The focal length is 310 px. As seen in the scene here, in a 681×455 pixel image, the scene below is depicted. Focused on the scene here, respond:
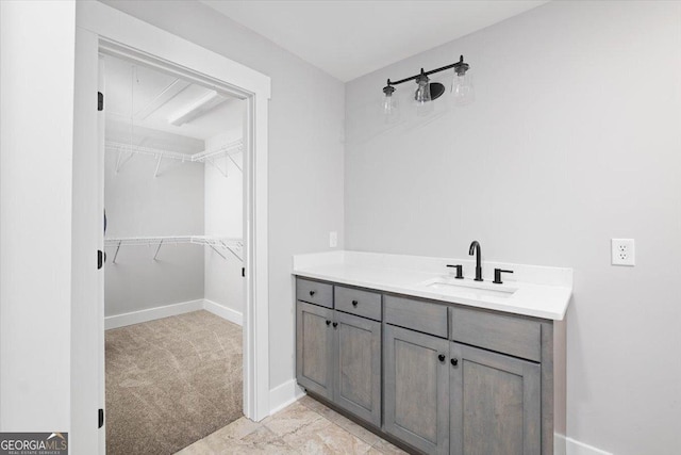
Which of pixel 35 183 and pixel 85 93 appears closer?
pixel 35 183

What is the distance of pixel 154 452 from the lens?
5.51 ft

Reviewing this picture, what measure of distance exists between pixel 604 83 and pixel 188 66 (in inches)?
84.8

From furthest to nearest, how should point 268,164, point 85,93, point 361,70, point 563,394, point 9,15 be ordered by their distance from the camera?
1. point 361,70
2. point 268,164
3. point 563,394
4. point 85,93
5. point 9,15

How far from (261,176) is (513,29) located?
177 cm

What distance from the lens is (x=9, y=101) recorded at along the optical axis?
750 millimetres

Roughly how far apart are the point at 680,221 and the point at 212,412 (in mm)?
2763

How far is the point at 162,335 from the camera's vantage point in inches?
136

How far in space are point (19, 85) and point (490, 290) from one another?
2.06 meters

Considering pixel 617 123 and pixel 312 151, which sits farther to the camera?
pixel 312 151

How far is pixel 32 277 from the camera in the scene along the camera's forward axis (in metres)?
0.77

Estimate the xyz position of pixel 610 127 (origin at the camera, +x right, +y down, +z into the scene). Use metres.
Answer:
(1.35, -0.50, 1.55)

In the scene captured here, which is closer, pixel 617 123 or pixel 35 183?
pixel 35 183

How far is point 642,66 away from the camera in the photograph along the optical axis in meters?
1.47

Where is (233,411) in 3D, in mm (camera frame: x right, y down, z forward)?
(-712, 1225, 2051)

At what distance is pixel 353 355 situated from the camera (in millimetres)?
1869

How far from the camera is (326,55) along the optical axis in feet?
7.45

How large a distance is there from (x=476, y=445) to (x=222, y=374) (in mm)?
2003

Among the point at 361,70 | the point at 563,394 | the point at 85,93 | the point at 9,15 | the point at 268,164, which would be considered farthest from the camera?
the point at 361,70

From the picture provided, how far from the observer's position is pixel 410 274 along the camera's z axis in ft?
6.88

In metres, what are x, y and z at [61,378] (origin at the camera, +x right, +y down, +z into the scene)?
(-0.73, 0.39, 0.80)

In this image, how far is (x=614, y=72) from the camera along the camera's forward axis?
5.03ft

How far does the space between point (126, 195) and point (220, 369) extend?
249 cm
